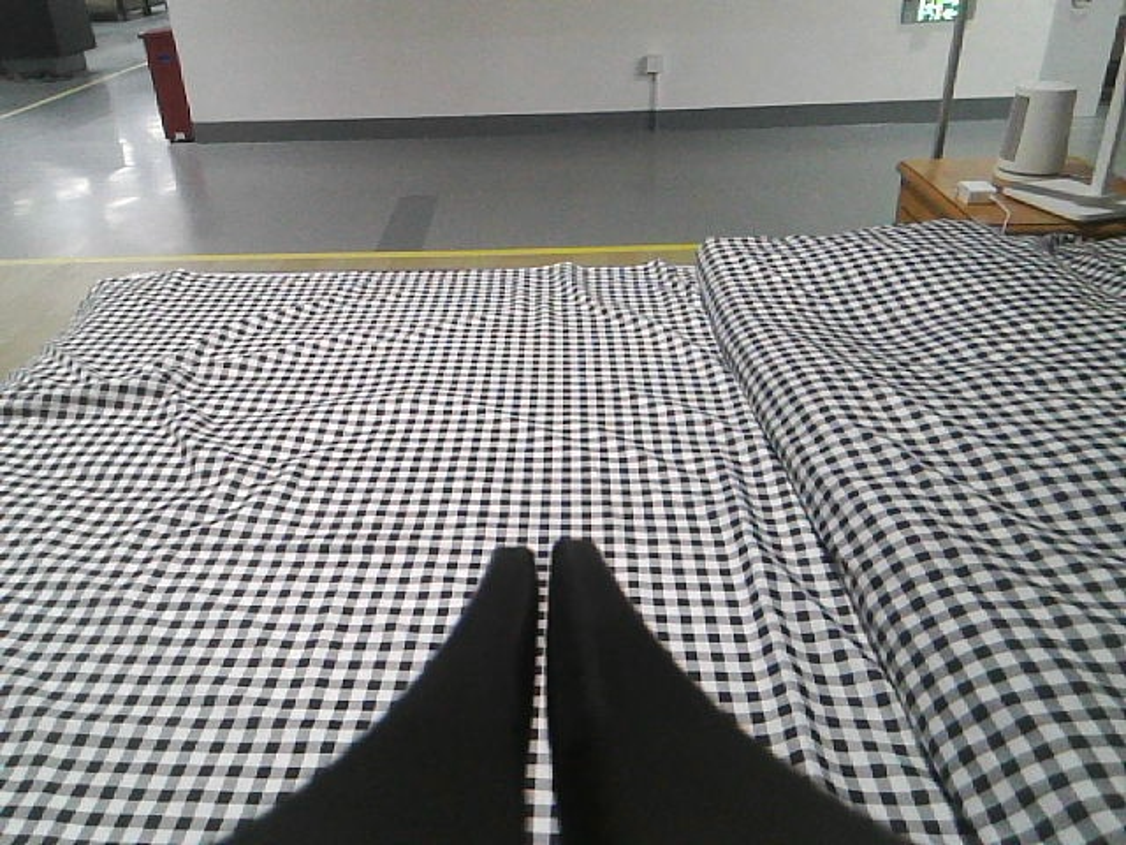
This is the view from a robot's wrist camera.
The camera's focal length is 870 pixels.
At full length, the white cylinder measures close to 0.18 m.
